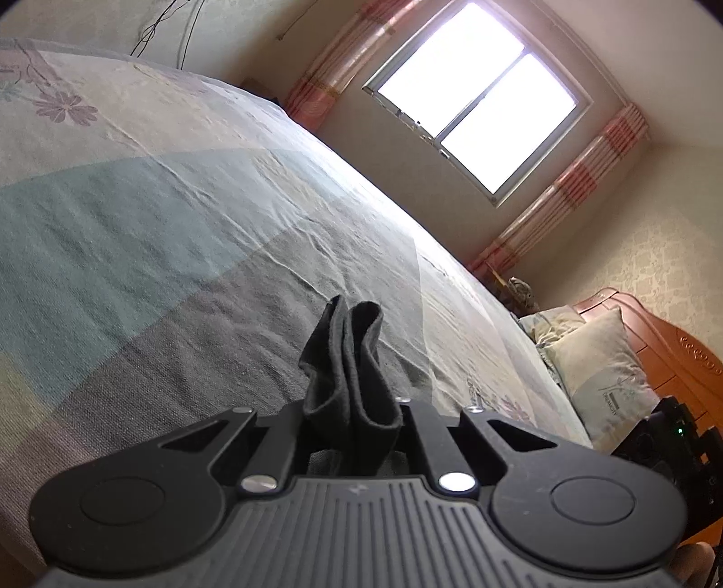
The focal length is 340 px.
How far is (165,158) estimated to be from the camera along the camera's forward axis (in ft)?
1.040

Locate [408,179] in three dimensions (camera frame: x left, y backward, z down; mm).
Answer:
(-396, -2463, -973)

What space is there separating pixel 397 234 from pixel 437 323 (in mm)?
393

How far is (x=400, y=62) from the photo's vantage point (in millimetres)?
2144

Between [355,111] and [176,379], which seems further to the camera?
[355,111]

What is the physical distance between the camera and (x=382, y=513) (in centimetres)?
4.9

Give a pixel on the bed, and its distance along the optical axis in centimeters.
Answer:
[158,217], 24.5 centimeters

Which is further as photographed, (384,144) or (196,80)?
(384,144)

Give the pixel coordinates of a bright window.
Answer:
(475, 94)

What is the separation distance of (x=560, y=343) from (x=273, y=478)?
1560mm

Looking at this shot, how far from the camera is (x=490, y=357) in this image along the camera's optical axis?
2.203 feet

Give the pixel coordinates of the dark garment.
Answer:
(348, 362)

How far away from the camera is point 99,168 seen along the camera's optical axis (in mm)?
222

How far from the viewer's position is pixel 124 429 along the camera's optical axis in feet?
0.409

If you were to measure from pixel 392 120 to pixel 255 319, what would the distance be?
2496 millimetres

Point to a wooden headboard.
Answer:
[668, 343]

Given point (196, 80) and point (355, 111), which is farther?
point (355, 111)

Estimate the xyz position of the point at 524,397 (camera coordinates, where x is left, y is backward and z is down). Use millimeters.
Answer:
(-365, -652, 202)

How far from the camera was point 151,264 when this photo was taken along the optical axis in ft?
0.679

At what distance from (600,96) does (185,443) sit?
334.2 cm

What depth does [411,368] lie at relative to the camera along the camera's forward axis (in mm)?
366
